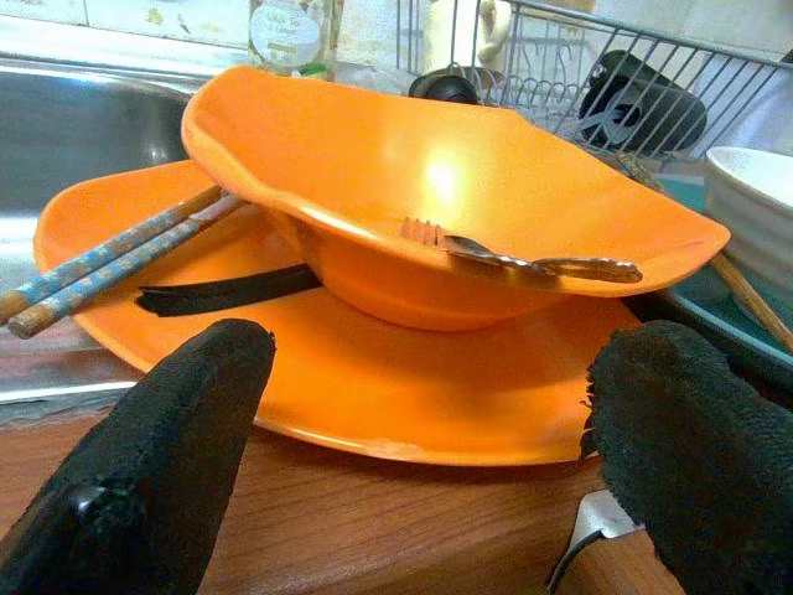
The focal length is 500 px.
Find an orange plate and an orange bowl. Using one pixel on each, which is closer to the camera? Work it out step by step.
Orange plate: pixel (364, 384), depth ≈ 15.3 cm
Orange bowl: pixel (342, 161), depth ≈ 24.4 cm
Compare the depths: 15.3 < 24.4
Closer: orange plate
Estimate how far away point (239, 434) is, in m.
0.086
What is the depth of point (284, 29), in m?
0.420
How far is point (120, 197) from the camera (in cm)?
19.7
